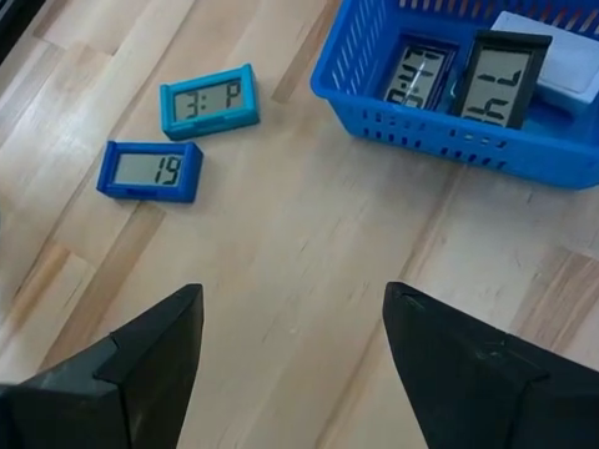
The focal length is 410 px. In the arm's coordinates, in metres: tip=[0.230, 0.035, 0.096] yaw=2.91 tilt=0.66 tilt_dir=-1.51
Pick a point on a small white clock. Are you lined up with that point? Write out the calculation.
Small white clock: at (582, 61)
Going straight down, the gripper lands at: (326, 321)
Error right in the image ≈ 0.138 m
Error up in the image ≈ 0.127 m
Image right, in the arm's axes = (cos(yaw), sin(yaw)) = (cos(2.91), sin(2.91)) = (-0.973, 0.230)
Image up, in the arm's axes = (-sin(yaw), cos(yaw)) = (-0.230, -0.973)
Move = error right * image right + error up * image up = 0.138 * (-0.973, 0.230) + 0.127 * (-0.230, -0.973) = (-0.163, -0.092) m
Goal = tip + move = (0.230, 0.035) + (-0.163, -0.092) = (0.067, -0.057) m
Length of the move = sqrt((-0.163)^2 + (-0.092)^2) = 0.187 m
Lined up (within 0.02 m)? 0.187 >= 0.02, so no
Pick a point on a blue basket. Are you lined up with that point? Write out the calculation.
Blue basket: at (589, 150)
Going straight down, the gripper lands at: (326, 321)
Error right in the image ≈ 0.109 m
Error up in the image ≈ 0.061 m
Image right, in the arm's axes = (cos(yaw), sin(yaw)) = (cos(2.91), sin(2.91)) = (-0.973, 0.230)
Image up, in the arm's axes = (-sin(yaw), cos(yaw)) = (-0.230, -0.973)
Move = error right * image right + error up * image up = 0.109 * (-0.973, 0.230) + 0.061 * (-0.230, -0.973) = (-0.120, -0.034) m
Goal = tip + move = (0.230, 0.035) + (-0.120, -0.034) = (0.110, 0.001) m
Length of the move = sqrt((-0.120)^2 + (-0.034)^2) = 0.125 m
Lined up (within 0.02 m)? 0.125 >= 0.02, so no
